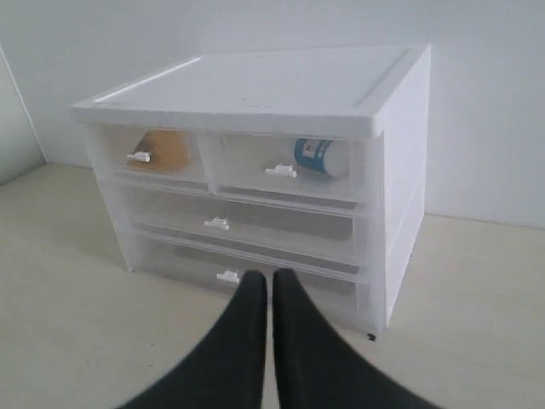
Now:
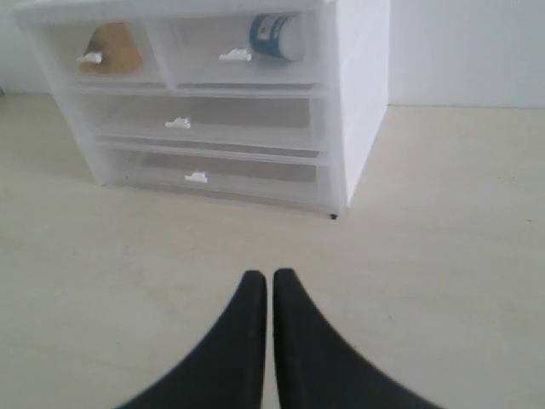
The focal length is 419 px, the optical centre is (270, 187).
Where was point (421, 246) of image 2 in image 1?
[467, 384]
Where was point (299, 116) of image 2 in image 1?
[340, 230]
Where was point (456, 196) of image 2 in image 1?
[503, 325]
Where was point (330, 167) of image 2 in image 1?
[370, 285]
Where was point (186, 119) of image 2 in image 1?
[225, 220]
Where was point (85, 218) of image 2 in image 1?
[111, 308]
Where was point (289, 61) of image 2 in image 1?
[332, 178]
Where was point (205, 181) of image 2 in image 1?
[237, 281]
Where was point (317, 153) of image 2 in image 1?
[357, 269]
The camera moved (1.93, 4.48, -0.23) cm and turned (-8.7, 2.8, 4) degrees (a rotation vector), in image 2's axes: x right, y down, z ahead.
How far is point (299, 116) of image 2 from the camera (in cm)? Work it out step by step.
Match in image 1: (340, 230)
Lens distortion: small
With the camera's turn undone = (340, 230) rotated by (8.7, -2.8, -4) degrees = (319, 162)
Shift in y = 162 - 116 = 46 px
Pixels from centre = 162 - 187 = -25 px
Depth = (focal length × move down - pixels from centre × move ahead) / shift = (419 × 4.48 - (-25) × (-0.23)) / 46 = (1877.12 - 5.75) / 46 = 1871.37 / 46 = 40.7 cm
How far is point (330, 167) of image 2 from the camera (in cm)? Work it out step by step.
Match in image 1: (370, 285)
Lens distortion: small
With the camera's turn undone = (370, 285) rotated by (8.7, -2.8, -4) degrees = (351, 213)
Shift in y = 213 - 167 = 46 px
Pixels from centre = 213 - 187 = 26 px
Depth = (focal length × move down - pixels from centre × move ahead) / shift = (419 × 4.48 - 26 × (-0.23)) / 46 = (1877.12 - (-5.98)) / 46 = 1883.1 / 46 = 40.9 cm
